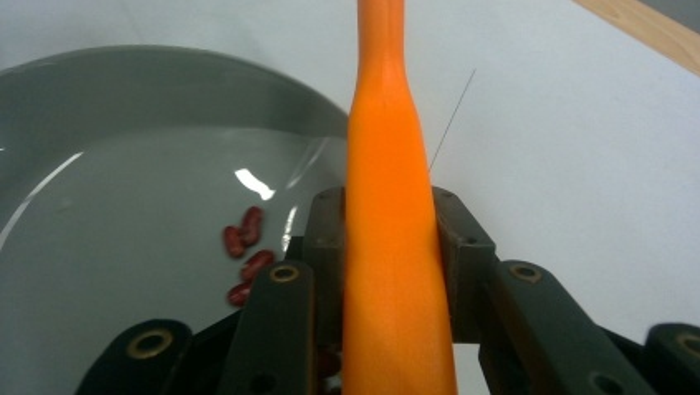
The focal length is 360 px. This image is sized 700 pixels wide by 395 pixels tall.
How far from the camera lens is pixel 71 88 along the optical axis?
0.148 meters

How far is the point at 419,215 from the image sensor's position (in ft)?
0.290

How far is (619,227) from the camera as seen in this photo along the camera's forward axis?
0.168 metres

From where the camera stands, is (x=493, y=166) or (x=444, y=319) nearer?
(x=444, y=319)

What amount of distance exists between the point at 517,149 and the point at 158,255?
7.08 inches

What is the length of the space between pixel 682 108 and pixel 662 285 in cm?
12.7

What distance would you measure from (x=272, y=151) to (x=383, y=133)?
8.6cm

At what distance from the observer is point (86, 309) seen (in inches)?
5.34

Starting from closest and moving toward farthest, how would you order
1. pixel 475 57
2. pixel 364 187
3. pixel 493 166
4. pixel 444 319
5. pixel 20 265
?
1. pixel 444 319
2. pixel 364 187
3. pixel 20 265
4. pixel 493 166
5. pixel 475 57

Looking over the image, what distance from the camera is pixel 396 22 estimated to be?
0.406 ft

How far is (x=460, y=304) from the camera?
0.255ft

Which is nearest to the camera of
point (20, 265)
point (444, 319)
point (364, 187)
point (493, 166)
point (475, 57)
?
point (444, 319)

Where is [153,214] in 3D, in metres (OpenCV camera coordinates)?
(-0.087, 0.007, 0.158)

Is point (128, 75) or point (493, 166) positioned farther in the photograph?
point (493, 166)

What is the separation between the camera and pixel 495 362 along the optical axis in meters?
0.070

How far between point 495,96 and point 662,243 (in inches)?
4.31

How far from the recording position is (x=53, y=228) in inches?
5.98

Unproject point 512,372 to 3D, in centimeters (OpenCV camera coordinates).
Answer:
(2.9, 3.2, 6.5)

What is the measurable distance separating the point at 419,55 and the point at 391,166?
0.154 meters

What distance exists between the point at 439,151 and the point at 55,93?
0.172 metres

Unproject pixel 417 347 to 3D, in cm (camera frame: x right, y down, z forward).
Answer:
(1.3, 2.9, 6.9)

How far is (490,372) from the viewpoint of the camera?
7.2 cm

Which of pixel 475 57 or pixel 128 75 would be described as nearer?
pixel 128 75
